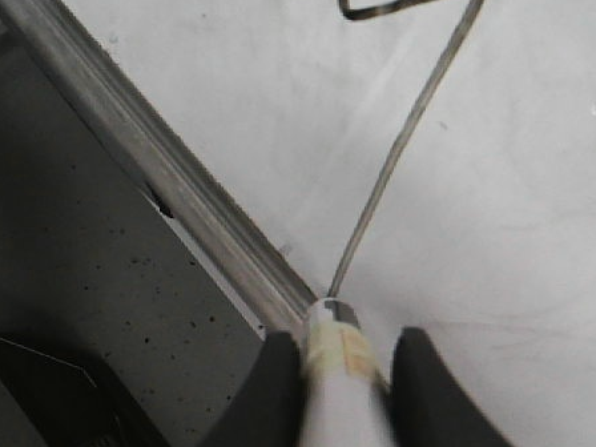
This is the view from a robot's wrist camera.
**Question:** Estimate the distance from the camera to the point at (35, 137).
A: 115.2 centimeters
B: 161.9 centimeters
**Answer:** A

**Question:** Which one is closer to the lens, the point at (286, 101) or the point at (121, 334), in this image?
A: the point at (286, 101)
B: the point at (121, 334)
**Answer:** A

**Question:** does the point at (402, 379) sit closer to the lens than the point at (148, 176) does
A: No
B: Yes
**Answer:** B

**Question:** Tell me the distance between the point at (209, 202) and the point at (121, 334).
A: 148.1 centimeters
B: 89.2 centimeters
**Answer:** B

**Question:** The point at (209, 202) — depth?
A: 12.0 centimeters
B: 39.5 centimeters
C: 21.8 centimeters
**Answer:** C

